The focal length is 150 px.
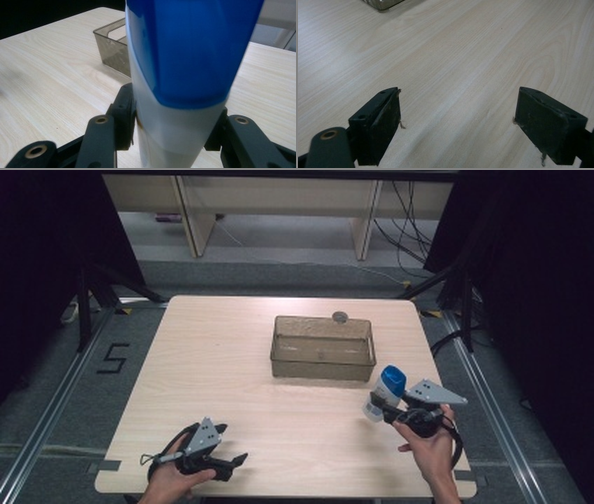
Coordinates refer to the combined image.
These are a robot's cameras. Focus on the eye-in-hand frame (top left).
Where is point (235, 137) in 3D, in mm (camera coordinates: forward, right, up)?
(62, 37, -22)

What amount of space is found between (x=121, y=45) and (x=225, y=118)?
0.748 feet

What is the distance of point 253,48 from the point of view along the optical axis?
39.9 cm

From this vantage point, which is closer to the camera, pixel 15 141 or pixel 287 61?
pixel 15 141

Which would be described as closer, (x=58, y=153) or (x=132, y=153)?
(x=58, y=153)

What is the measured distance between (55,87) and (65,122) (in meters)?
0.093

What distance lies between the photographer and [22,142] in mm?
217

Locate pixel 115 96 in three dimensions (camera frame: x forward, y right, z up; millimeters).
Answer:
(280, -59, -22)

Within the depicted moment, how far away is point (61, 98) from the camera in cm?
27.8

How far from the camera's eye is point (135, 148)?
0.209m

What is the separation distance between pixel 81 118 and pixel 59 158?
200 mm

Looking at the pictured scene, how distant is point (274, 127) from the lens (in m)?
0.229

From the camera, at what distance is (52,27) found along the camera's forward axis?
51.7 cm

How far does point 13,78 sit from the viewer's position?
32.1 centimetres

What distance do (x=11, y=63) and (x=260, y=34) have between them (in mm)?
2237

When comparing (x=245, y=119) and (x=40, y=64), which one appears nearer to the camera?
(x=245, y=119)

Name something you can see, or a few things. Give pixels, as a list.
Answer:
- cap (190, 53)

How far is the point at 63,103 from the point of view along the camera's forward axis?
0.883 ft
